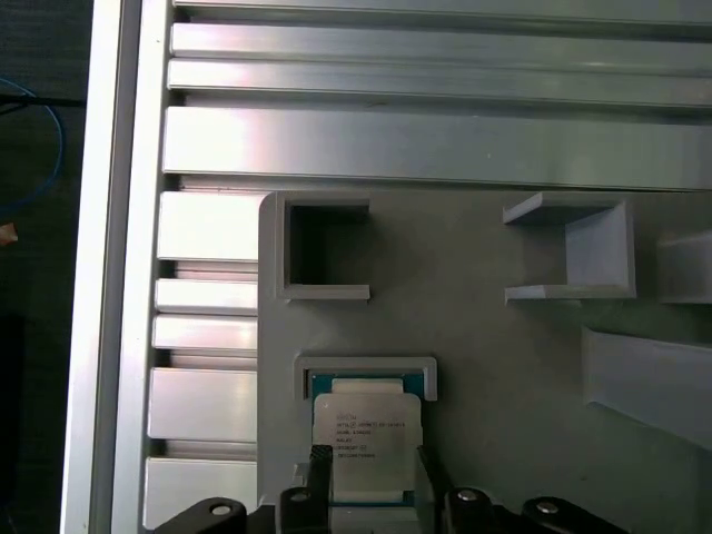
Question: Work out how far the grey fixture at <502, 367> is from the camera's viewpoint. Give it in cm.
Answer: ~19.0 centimeters

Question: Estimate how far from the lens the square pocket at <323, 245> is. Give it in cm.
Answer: ~19.2 centimeters

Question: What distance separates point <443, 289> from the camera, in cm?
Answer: ~19.1 centimeters

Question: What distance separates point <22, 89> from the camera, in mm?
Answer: ~1066 millimeters

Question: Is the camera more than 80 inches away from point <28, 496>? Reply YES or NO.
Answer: NO

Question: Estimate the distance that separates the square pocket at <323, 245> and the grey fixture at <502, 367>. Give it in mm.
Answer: ~94 millimeters

